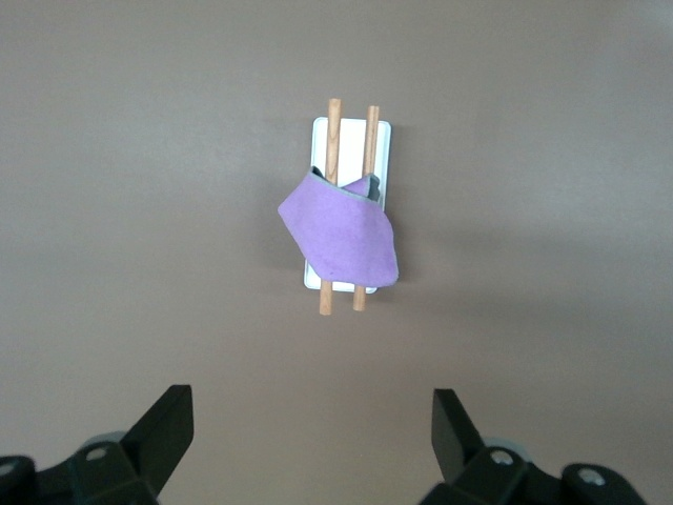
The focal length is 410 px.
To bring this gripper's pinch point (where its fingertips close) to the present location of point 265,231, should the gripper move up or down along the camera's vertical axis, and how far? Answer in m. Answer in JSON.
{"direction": "up", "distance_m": 0.099}

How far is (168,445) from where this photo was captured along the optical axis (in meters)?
0.129

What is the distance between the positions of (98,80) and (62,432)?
21.78 inches

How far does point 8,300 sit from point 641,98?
961 millimetres

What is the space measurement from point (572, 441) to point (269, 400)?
1.527 ft

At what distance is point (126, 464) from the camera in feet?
0.330

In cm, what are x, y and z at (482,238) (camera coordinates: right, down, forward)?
(20.2, -2.7, 57.7)

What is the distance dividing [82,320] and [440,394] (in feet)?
2.140

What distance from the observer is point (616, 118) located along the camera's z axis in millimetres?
544

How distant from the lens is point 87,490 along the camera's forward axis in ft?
0.293

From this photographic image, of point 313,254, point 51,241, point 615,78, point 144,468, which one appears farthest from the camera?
point 51,241

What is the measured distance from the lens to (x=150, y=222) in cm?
59.9

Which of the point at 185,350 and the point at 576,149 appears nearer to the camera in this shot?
the point at 576,149

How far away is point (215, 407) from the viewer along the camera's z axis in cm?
63.6

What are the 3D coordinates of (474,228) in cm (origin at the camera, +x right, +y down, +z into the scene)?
(19.1, -4.0, 57.6)

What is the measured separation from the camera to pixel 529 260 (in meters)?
0.578

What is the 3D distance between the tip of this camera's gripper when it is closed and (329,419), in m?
0.502

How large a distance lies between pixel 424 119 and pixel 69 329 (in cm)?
62.0

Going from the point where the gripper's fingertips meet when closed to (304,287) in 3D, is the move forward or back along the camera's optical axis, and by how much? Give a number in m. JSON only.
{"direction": "forward", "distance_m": 0.438}

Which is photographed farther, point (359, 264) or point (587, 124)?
point (587, 124)

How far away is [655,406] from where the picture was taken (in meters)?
0.597

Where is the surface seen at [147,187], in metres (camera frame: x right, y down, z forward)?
(-0.280, -0.101, 0.591)

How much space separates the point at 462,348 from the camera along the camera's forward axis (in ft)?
1.975

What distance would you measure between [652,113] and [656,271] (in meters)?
0.217

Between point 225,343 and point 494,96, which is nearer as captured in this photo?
point 494,96

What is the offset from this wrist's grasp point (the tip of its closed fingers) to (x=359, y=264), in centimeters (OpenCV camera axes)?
(3.2, -5.4, 29.9)

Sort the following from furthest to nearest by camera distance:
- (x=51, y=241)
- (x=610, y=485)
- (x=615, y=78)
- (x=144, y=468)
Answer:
1. (x=51, y=241)
2. (x=615, y=78)
3. (x=144, y=468)
4. (x=610, y=485)
